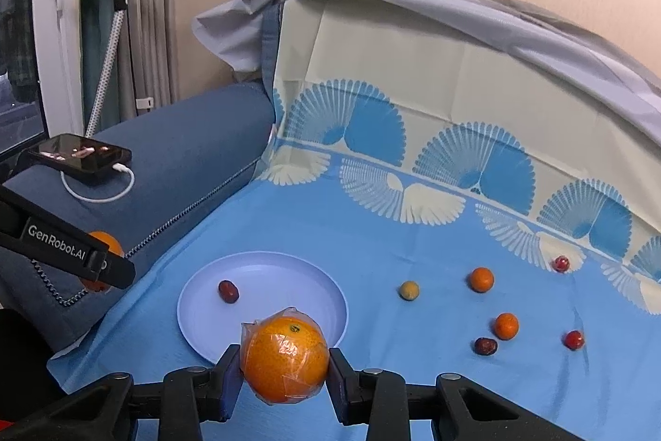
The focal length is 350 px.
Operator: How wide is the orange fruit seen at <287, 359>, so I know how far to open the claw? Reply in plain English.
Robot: A gripper closing on the orange fruit seen at <287, 359> needs an opening of about 3.1 cm.
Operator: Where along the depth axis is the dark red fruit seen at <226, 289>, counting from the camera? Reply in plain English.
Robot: From the viewpoint of this photo, the dark red fruit seen at <226, 289> is 42.8 cm away.
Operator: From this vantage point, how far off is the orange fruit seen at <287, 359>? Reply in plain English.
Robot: From where the picture was taken, the orange fruit seen at <287, 359> is about 11.8 cm away.
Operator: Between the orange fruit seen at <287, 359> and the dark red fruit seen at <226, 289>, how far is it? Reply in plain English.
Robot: The 3D distance between the dark red fruit seen at <226, 289> and the orange fruit seen at <287, 359> comes to 31.8 cm.
